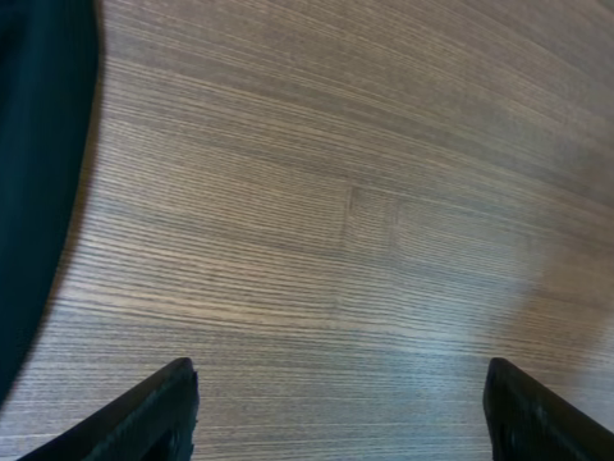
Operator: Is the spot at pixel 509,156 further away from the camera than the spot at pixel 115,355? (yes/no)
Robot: Yes.
